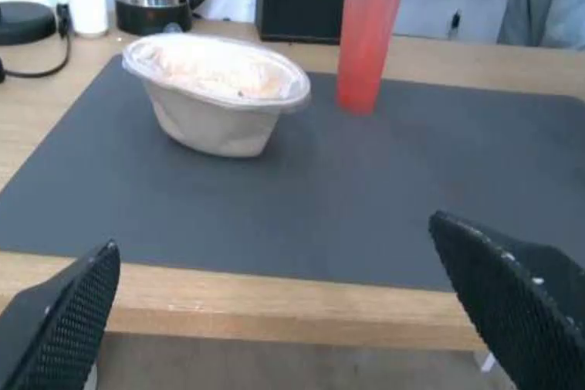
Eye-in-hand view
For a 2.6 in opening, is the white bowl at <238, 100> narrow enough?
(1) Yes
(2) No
(2) No
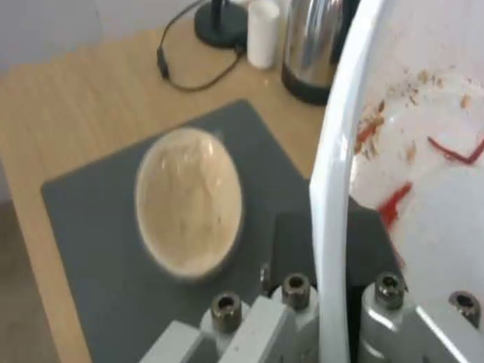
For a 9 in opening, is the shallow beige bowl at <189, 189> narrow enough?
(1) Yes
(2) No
(1) Yes
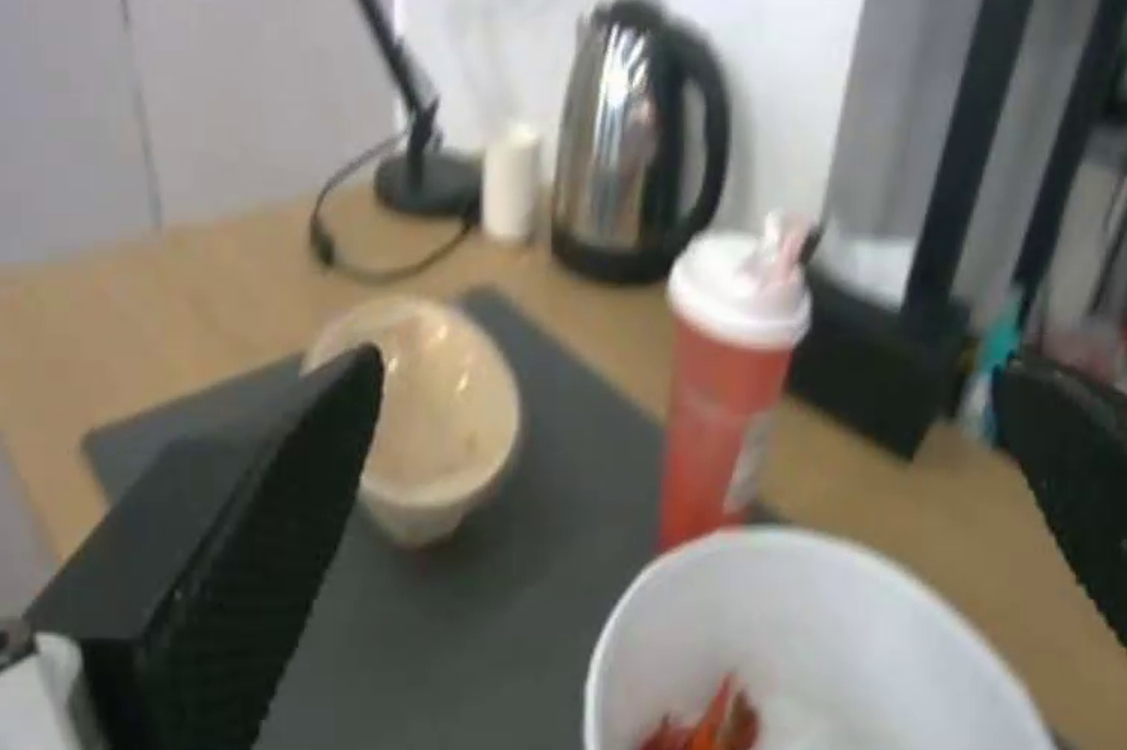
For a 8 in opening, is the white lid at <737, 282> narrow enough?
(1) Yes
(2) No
(1) Yes
